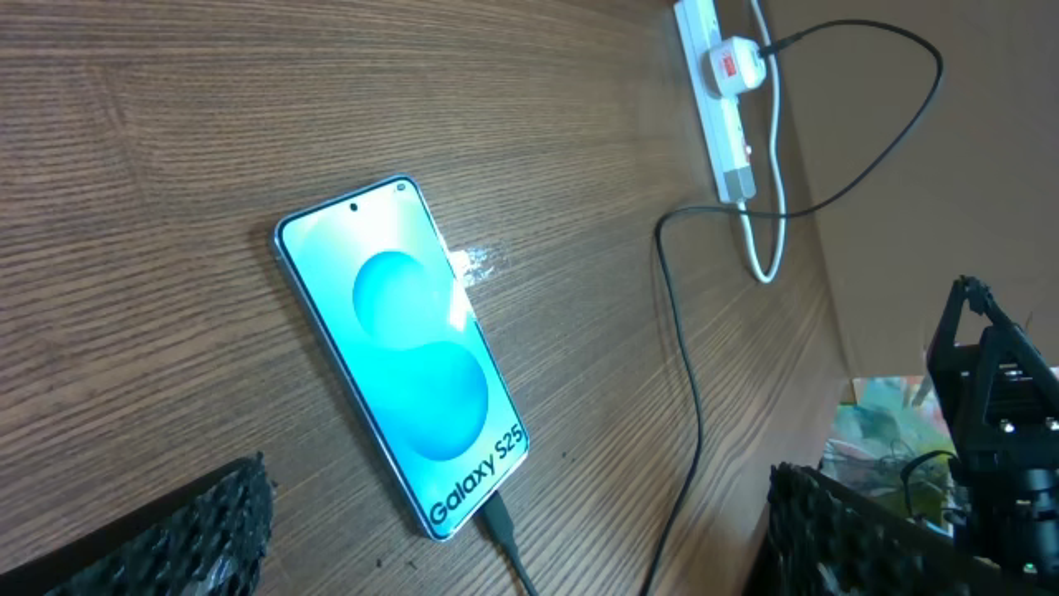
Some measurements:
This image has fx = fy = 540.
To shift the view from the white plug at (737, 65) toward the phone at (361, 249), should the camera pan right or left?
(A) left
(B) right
(A)
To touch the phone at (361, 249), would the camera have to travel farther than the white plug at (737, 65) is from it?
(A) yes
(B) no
(B)
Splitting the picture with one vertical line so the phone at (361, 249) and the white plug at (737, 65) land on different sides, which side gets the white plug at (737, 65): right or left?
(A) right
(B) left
(A)
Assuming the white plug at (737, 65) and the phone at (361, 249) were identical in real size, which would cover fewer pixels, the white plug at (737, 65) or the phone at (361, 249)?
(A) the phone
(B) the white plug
(B)
